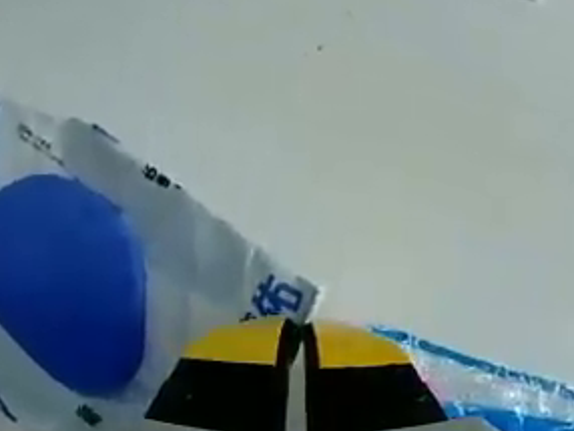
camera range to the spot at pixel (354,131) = 7 inches.
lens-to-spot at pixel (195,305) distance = 6 inches.
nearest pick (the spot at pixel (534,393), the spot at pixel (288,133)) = The spot at pixel (534,393).
